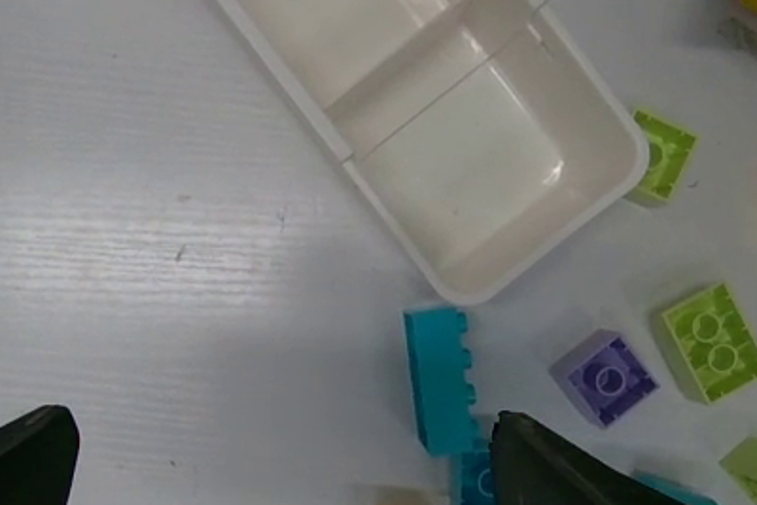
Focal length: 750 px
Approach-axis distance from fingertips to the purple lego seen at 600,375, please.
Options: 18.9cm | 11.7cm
11.7cm

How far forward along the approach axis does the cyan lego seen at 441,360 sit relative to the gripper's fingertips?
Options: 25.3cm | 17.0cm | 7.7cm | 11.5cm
11.5cm

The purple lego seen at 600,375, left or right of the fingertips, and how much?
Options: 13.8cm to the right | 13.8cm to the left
13.8cm to the right

